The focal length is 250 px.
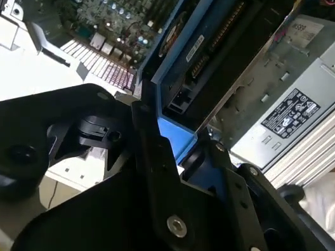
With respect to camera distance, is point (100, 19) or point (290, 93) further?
point (100, 19)

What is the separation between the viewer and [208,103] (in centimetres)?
12.8

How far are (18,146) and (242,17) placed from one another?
0.10 metres

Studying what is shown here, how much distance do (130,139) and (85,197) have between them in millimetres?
33

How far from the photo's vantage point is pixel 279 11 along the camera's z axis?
109 mm

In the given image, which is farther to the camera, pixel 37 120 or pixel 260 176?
pixel 260 176

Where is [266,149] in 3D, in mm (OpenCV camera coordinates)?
(143, 35, 368)

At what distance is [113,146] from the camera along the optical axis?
106 mm

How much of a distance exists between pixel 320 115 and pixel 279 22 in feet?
0.91

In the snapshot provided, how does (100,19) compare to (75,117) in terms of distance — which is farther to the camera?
(100,19)

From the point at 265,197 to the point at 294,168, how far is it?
1.878 ft

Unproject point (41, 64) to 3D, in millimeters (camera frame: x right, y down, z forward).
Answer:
(-157, -76, 304)

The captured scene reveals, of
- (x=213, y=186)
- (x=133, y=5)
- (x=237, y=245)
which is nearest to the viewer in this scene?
(x=237, y=245)

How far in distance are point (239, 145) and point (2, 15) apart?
1.097ft

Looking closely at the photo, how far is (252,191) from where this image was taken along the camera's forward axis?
11.0cm

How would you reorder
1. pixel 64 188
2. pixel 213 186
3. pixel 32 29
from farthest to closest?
1. pixel 64 188
2. pixel 32 29
3. pixel 213 186

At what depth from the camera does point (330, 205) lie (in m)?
0.73

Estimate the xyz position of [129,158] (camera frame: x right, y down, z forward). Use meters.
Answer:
(-0.014, 0.012, 0.095)

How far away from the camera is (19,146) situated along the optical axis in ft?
0.22

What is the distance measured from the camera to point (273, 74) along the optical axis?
0.36 metres

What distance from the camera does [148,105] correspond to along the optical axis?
0.13 m

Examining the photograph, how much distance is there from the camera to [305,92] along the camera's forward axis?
322 mm
